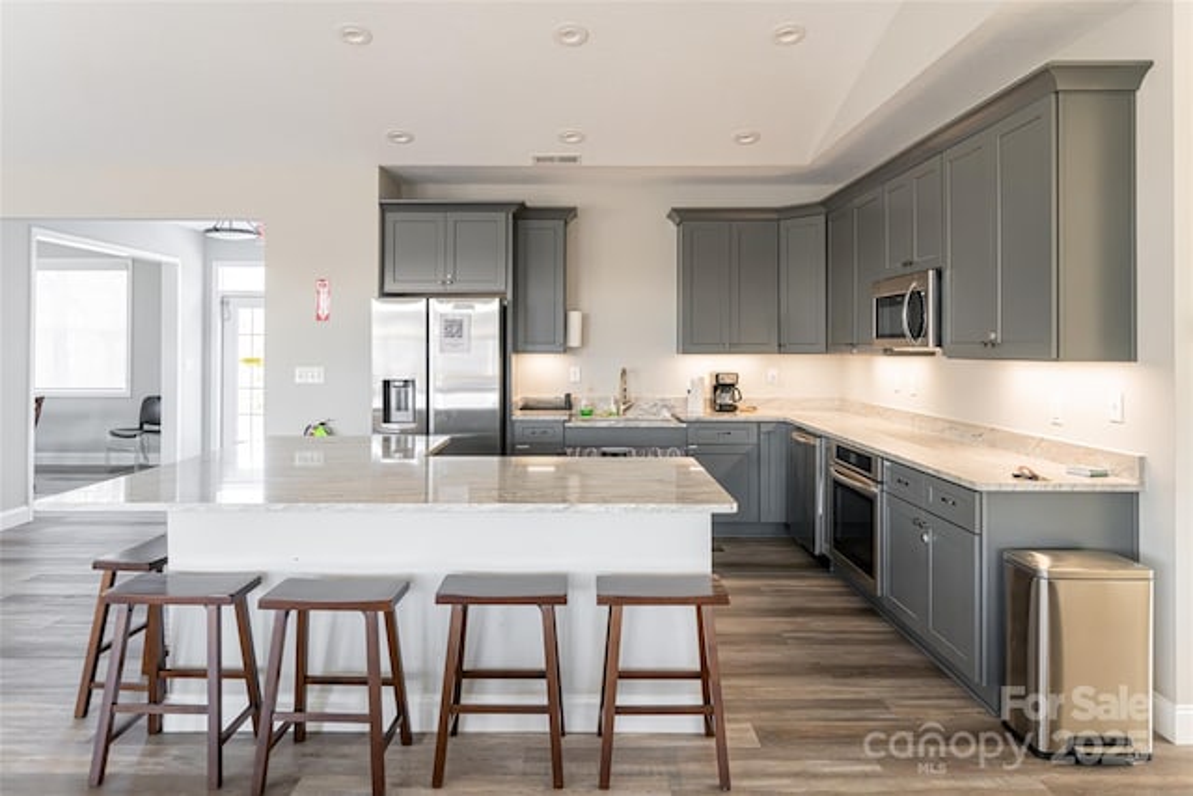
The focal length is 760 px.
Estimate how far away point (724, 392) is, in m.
5.793
